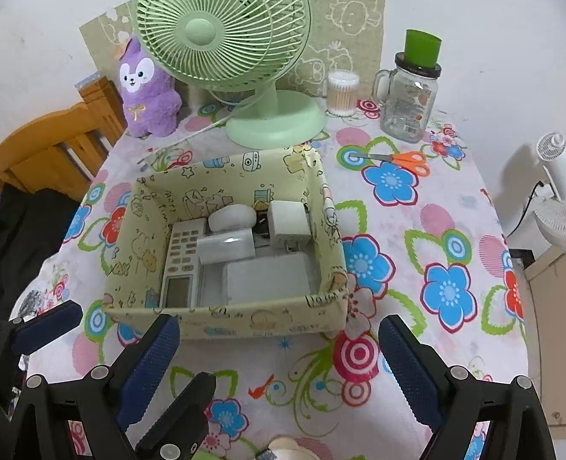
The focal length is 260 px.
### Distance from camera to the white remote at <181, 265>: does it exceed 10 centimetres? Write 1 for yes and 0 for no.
1

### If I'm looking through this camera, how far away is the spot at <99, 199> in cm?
~38.6 centimetres

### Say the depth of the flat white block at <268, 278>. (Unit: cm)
~24.2 centimetres

